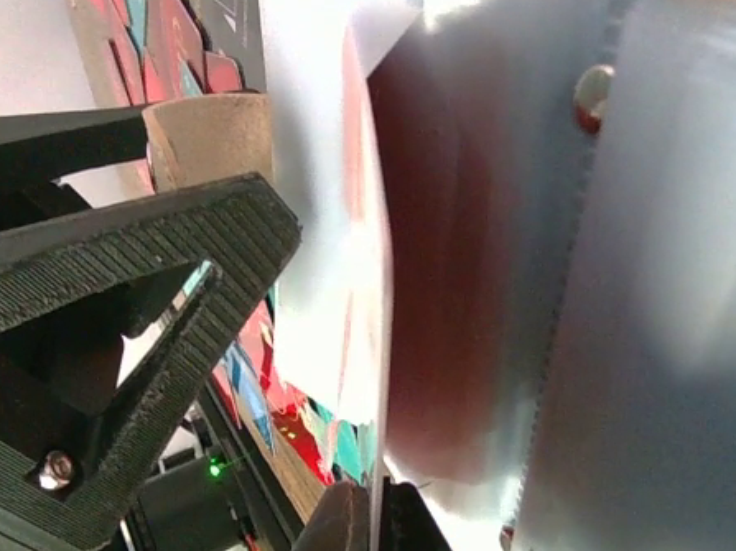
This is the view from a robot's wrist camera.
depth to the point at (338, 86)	102 millimetres.
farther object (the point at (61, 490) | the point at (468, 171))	The point at (61, 490).
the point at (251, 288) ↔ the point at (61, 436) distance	47 millimetres.
